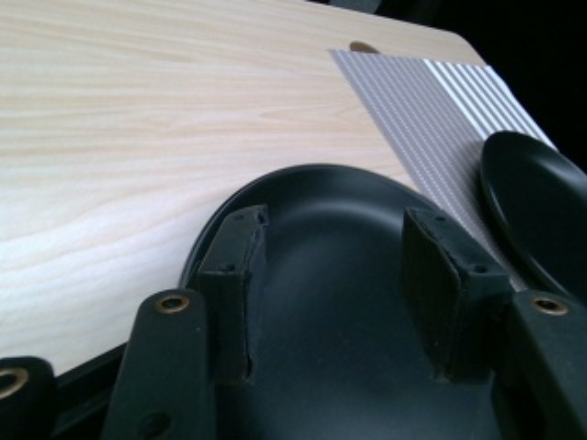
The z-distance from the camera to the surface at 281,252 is two hundred seventeen millimetres.
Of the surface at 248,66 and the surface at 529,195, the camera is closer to the surface at 248,66.
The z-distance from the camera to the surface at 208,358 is sixty millimetres.
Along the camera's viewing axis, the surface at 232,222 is ninety-nine millimetres out.
